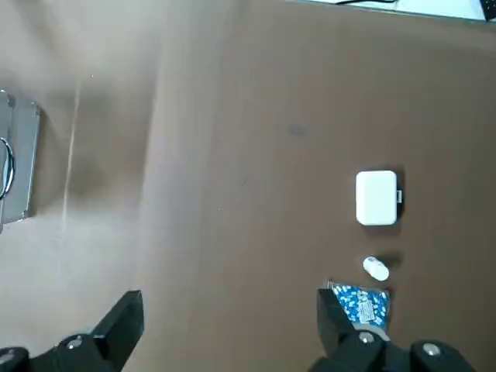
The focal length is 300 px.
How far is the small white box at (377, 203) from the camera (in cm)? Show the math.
True size ≈ 10.7 cm
Opposite edges: (377, 171), (377, 225)
Size in pixels = 225 - 171 = 54 px
Distance from the camera = focal length × true size / size in pixels = 300 × 10.7 / 54 = 59.4 cm
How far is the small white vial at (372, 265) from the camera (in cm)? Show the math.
True size ≈ 5.6 cm
Opposite edges: (365, 258), (386, 278)
Size in pixels = √((386 - 365)² + (278 - 258)²) = 29 px
Distance from the camera = focal length × true size / size in pixels = 300 × 5.6 / 29 = 57.9 cm
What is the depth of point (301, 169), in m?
0.627
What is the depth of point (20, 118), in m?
0.580
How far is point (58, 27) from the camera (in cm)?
62.2
